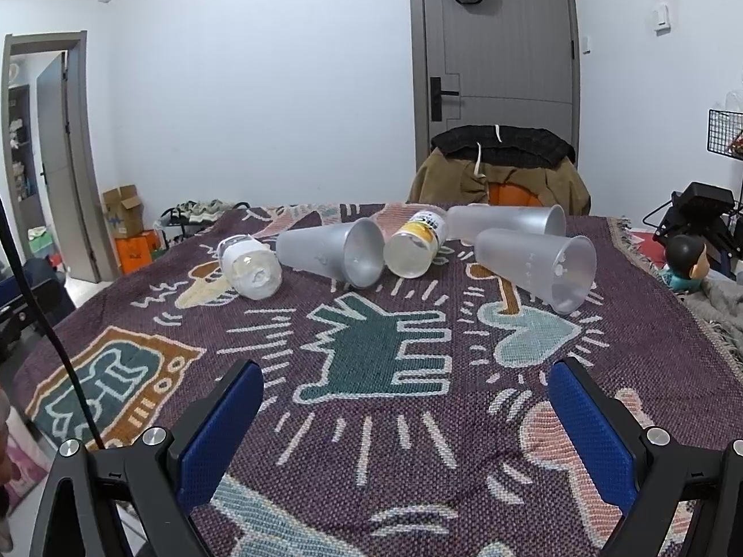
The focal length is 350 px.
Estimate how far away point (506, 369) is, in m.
0.29
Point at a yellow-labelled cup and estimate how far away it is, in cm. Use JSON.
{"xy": [417, 246], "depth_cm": 44.3}
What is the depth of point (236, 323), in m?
0.37
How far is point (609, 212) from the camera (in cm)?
136.8
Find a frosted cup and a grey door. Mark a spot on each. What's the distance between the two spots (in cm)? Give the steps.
Frosted cup: pixel (334, 255), depth ≈ 40.9 cm
Grey door: pixel (494, 57), depth ≈ 156.7 cm
Offset across the image ≈ 118.1 cm
Depth offset = 156.7 - 40.9 = 115.8 cm
Total distance = √(offset across the image² + depth offset²) = √(118.1² + 115.8²) = 165.4 cm
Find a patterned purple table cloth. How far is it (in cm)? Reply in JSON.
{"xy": [400, 406], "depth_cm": 25.9}
